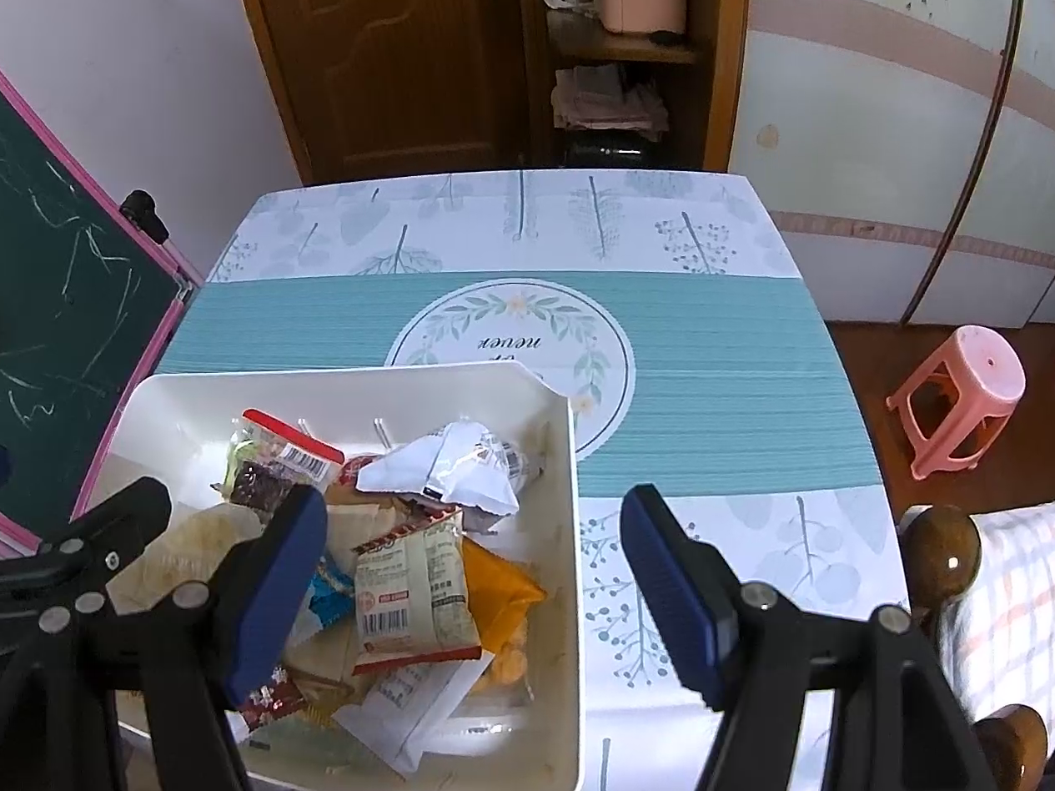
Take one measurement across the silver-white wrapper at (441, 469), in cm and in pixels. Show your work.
Actual span ≈ 4.2 cm
Opposite edges: (436, 499), (449, 423)
Apparent span = sqrt((449 - 436)^2 + (499 - 423)^2) = 77 px
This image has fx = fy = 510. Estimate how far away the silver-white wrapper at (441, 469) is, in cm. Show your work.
Depth = focal length * actual span / apparent span = 510 * 4.2 / 77 = 27.8 cm
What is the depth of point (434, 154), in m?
1.65
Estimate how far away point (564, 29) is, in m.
0.93
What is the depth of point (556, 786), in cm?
17.6
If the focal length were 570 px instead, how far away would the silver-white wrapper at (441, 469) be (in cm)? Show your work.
Depth = focal length * actual span / apparent span = 570 * 4.2 / 77 = 31.1 cm
